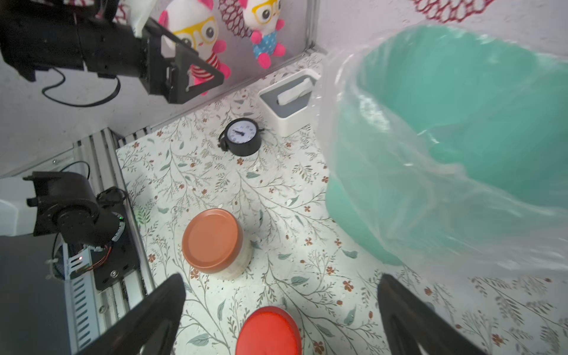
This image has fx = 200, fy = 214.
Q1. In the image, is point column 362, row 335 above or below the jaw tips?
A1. below

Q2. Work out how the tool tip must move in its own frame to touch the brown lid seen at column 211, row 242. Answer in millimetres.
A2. 101 millimetres to the left, 118 millimetres down and 147 millimetres forward

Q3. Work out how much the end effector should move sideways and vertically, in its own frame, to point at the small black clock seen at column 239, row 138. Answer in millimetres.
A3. 105 millimetres to the left and 54 millimetres down

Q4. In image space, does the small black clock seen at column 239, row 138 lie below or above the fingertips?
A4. above

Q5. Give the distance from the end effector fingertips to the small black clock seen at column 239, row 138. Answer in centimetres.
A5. 41.5 centimetres

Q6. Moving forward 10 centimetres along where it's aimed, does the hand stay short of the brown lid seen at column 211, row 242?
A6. yes

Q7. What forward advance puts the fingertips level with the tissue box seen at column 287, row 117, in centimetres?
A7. 42.0 centimetres

